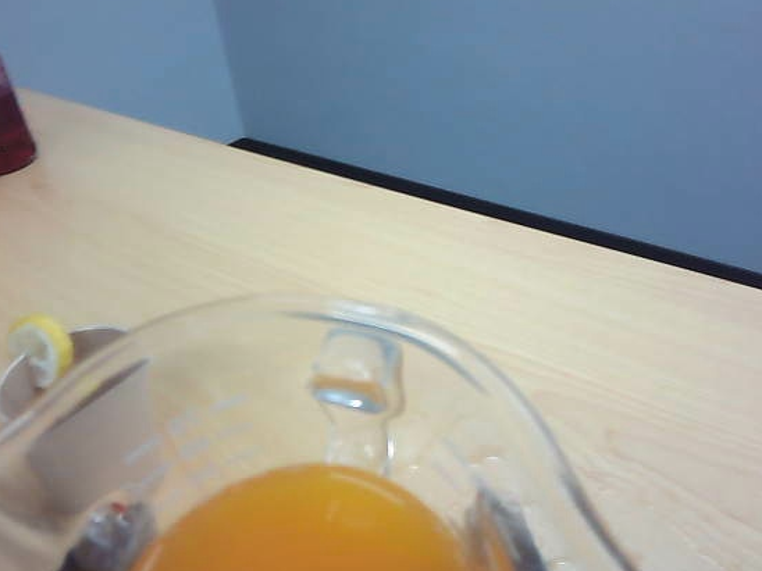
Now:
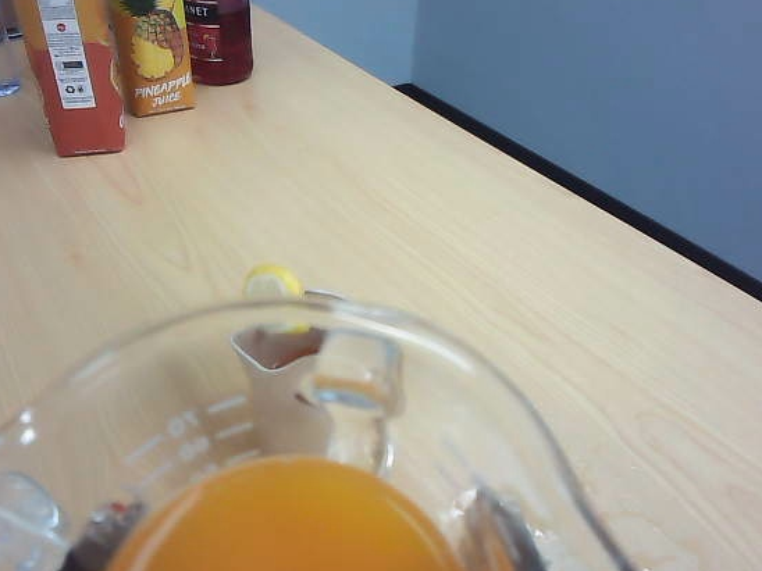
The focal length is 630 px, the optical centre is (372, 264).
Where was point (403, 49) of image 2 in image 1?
[226, 107]
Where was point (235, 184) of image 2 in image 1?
[28, 262]
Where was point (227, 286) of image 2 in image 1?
hidden
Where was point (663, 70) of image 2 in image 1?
[458, 68]
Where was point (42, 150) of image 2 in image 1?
out of view
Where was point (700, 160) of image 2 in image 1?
[513, 139]
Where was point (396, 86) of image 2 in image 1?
[228, 142]
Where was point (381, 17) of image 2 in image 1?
[194, 82]
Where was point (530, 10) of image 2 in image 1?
[329, 43]
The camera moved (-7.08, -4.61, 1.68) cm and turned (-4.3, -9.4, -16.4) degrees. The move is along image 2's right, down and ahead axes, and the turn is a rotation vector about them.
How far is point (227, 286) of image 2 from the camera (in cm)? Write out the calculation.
In image 1: hidden, so can't triangulate
Estimated depth ≈ 51.5 cm
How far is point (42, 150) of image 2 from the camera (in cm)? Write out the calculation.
In image 1: out of view, so can't triangulate
Estimated depth ≈ 67.0 cm
